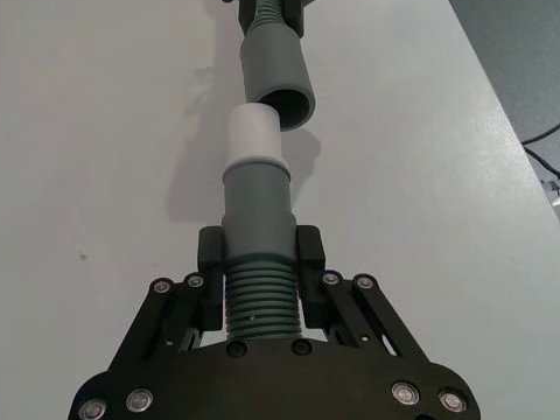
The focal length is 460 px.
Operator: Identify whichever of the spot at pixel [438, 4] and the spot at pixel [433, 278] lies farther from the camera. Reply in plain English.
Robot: Depth comparison of the spot at pixel [438, 4] and the spot at pixel [433, 278]: the farther is the spot at pixel [438, 4].
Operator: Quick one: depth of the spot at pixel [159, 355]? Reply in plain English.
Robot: The spot at pixel [159, 355] is at a depth of 12 cm.
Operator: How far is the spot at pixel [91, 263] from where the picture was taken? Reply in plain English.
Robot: The estimated depth of the spot at pixel [91, 263] from the camera is 35 cm.
